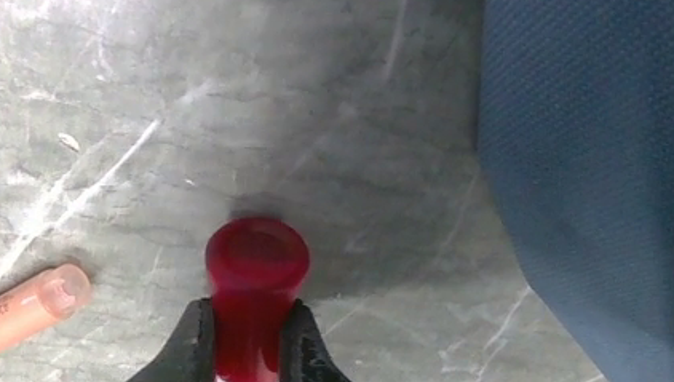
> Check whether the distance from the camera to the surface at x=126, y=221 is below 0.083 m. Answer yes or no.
No
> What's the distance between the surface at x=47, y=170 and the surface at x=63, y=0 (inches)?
~1.4 in
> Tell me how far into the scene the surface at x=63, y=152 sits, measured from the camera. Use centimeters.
~12.9 cm
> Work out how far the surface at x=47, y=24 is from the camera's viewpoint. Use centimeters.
~11.3 cm
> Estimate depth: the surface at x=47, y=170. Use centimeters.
~13.2 cm
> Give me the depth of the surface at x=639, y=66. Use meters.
~0.093 m
